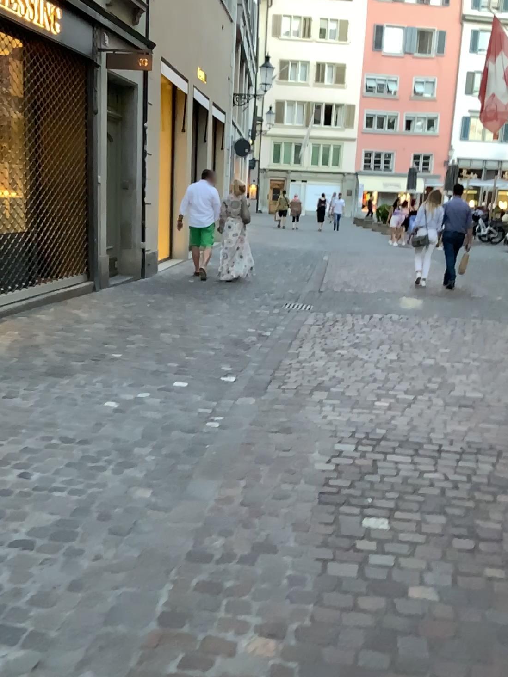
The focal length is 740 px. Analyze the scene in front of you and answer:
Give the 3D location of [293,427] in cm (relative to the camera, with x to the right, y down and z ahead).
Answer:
(22, 51, 423)

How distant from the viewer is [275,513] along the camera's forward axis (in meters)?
3.06

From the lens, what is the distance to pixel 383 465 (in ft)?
12.0

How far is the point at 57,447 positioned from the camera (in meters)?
3.65

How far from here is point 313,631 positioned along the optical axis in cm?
221

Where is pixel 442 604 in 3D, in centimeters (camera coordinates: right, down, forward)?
(61, 86, 239)

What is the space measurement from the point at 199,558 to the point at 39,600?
587mm

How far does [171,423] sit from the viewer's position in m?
4.20

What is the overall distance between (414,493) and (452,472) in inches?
14.2

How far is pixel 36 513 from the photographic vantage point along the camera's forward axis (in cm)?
293

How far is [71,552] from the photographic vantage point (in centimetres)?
265

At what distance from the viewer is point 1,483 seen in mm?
3200

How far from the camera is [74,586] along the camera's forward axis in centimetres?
242

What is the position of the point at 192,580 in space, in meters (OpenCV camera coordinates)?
(-0.21, 0.82, 2.51)
